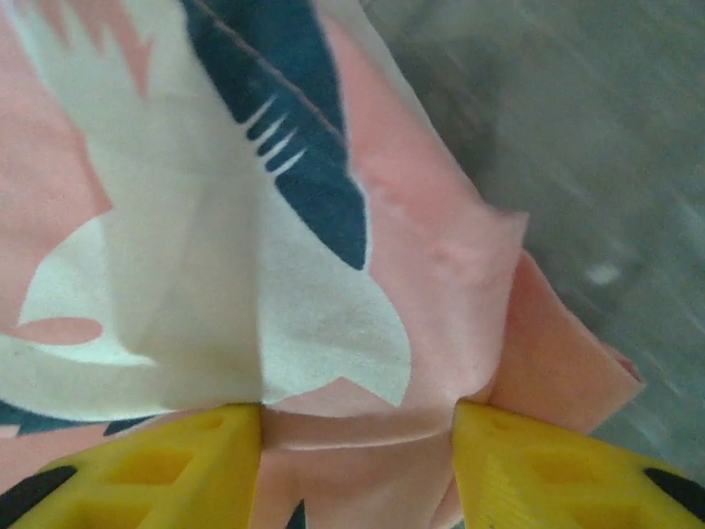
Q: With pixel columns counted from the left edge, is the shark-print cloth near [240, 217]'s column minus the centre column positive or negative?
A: Negative
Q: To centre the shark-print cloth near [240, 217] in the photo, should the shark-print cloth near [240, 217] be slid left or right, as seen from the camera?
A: Right
